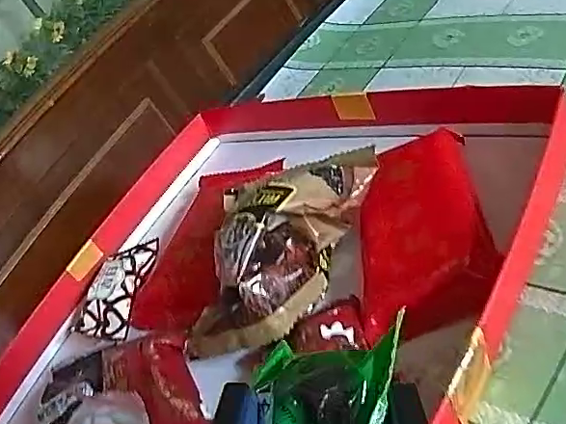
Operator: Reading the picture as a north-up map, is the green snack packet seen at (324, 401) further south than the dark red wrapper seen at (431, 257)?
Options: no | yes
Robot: yes
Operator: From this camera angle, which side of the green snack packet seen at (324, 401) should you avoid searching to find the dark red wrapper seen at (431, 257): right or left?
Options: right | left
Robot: left
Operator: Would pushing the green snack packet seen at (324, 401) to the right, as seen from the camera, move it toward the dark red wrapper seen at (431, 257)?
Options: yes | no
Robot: yes
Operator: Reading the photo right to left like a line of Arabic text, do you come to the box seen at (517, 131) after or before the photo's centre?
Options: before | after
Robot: before
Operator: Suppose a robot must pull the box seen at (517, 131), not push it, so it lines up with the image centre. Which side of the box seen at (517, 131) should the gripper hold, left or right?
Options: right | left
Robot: left
